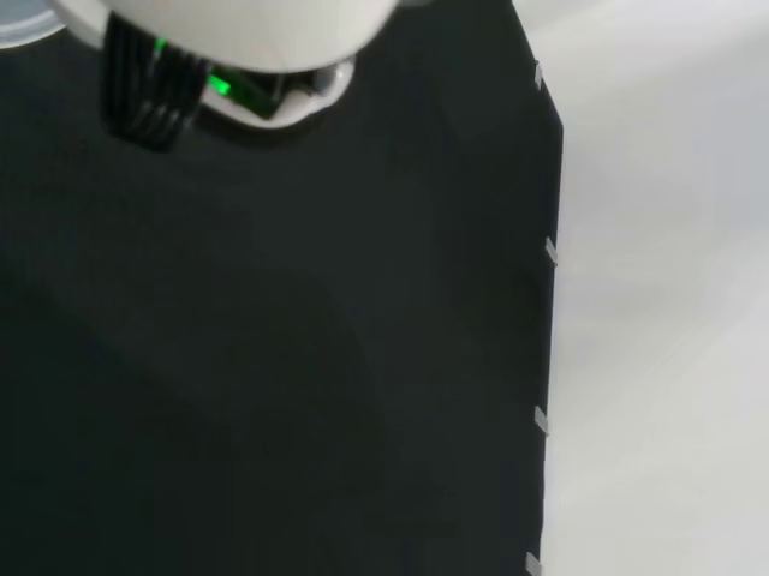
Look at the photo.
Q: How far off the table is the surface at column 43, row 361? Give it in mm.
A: roughly 0 millimetres
